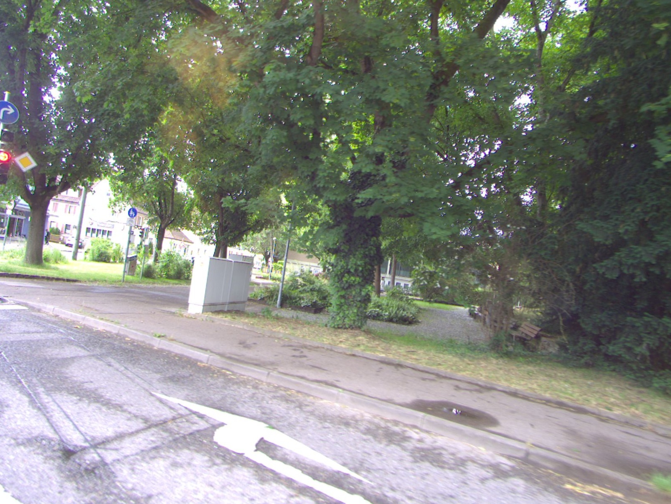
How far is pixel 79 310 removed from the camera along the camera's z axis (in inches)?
303

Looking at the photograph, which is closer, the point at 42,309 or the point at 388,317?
the point at 42,309

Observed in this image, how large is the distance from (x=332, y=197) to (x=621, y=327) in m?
6.43

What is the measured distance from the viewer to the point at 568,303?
29.9 ft

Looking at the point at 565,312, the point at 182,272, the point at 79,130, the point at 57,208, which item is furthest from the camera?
the point at 57,208

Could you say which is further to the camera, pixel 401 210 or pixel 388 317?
pixel 388 317

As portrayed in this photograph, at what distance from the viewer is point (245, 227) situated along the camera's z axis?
27.1m

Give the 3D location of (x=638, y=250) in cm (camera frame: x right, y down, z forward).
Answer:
(488, -1, 683)

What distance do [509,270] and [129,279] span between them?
49.8 ft

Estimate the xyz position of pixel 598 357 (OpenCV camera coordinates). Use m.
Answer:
(5.72, 2.21, 9.13)

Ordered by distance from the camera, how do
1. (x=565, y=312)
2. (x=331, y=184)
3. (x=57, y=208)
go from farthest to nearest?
(x=57, y=208)
(x=565, y=312)
(x=331, y=184)

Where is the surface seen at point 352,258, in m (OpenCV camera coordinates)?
(0.37, 0.14, 8.88)

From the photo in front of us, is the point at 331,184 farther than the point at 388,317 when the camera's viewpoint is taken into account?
No

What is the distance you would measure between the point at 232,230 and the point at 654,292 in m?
24.5

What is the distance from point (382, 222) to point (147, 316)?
5.59 m

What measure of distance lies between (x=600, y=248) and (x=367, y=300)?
5.12 metres

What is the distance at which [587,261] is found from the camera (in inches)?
353

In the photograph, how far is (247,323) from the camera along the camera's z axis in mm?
8731

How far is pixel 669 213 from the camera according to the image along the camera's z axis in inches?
272

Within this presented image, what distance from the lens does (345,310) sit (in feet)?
32.0

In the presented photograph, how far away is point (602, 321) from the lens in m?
8.73

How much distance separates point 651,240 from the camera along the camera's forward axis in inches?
314

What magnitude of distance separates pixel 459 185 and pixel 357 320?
3.64m
